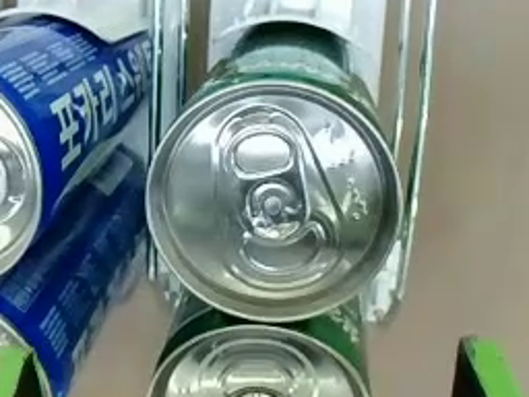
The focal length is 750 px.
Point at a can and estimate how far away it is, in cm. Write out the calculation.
Pixel: (275, 197)
Edges: (196, 95), (375, 274)
Apparent size = √((375 − 196)² + (274 − 95)²) = 253 px
Actual size ≈ 5.2 cm
Depth = focal length × actual size / apparent size = 750 × 5.2 / 253 = 15.4 cm
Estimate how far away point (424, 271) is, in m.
0.303
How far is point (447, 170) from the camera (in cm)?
29.1
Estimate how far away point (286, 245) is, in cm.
14.9
